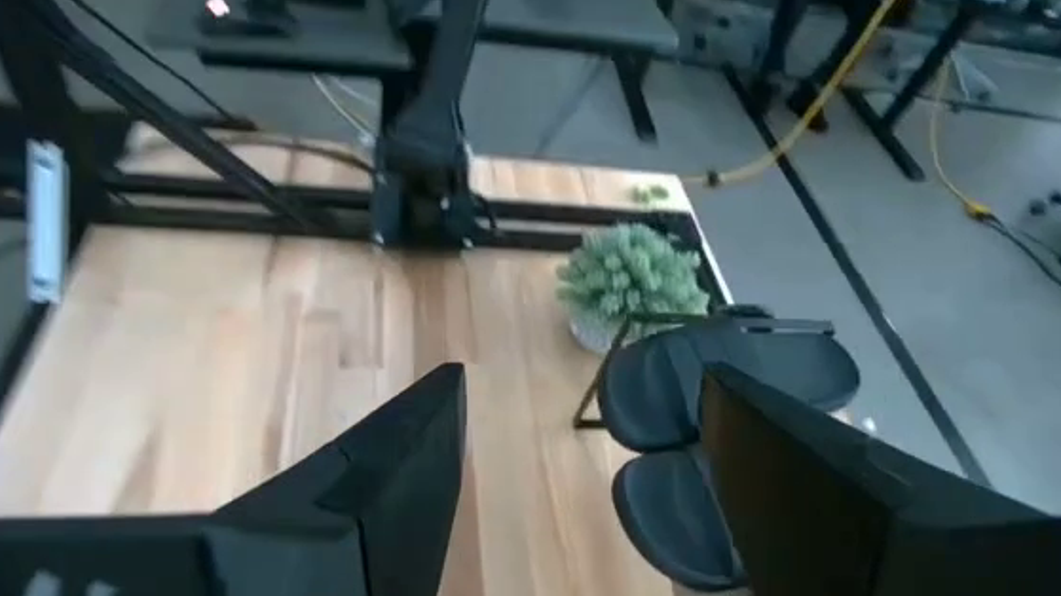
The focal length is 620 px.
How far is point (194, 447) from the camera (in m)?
0.539
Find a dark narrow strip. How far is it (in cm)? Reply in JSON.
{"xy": [910, 367], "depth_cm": 209.0}
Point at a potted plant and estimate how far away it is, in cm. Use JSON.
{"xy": [627, 274], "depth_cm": 62.6}
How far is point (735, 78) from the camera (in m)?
3.259
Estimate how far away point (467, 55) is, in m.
0.631
